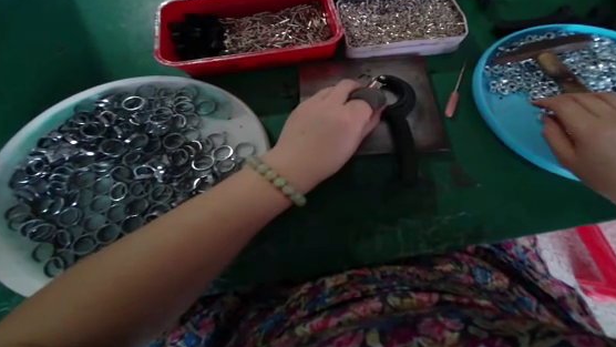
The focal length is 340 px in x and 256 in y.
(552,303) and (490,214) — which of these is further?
(552,303)

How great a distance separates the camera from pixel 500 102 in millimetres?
360

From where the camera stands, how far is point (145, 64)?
42.3 centimetres

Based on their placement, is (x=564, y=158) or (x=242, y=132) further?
(x=242, y=132)

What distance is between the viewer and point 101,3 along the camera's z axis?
0.437m

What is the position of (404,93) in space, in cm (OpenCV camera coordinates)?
(10.1, -10.8, 34.0)

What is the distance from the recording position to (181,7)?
0.350 m

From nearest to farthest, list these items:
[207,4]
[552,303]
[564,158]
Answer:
[564,158] < [207,4] < [552,303]

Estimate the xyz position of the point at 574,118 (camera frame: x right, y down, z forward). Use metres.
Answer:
(0.218, -0.055, 0.258)

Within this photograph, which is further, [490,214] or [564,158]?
[490,214]

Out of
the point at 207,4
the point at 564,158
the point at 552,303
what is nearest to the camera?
the point at 564,158

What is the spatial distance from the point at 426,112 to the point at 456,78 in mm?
86

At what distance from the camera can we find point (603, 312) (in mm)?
1104

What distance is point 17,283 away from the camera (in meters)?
0.365

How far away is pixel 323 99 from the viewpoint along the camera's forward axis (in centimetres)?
29.1

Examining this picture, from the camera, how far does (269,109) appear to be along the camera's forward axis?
1.280 ft

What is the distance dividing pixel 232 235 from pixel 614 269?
1.078 metres

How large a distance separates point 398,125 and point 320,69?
0.124 metres

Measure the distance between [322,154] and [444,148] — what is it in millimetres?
149

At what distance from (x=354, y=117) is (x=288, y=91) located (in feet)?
0.481

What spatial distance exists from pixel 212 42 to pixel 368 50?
0.190 metres

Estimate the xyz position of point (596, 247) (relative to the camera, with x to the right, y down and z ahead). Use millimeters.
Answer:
(735, 240, 938)

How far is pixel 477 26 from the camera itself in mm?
382
